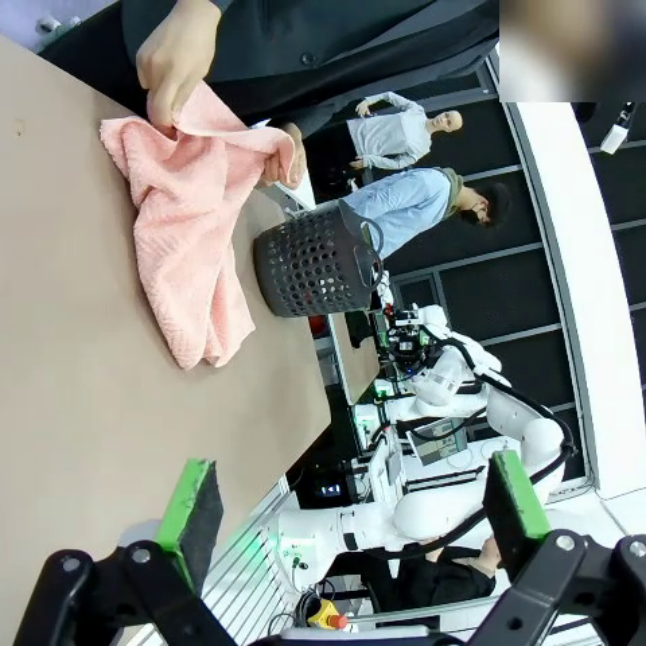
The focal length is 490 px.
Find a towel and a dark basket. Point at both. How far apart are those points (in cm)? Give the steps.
Towel: at (193, 178), depth ≈ 56.3 cm
Dark basket: at (316, 259), depth ≈ 91.4 cm
Difference in the image plane ≈ 13.9 cm
Depth difference = 91.4 − 56.3 = 35.1 cm
Total distance = √(difference in the image plane² + depth difference²) = √(13.9² + 35.1²) = 37.8 cm
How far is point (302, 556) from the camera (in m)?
1.052
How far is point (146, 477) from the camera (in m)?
0.471
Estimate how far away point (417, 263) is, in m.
5.067
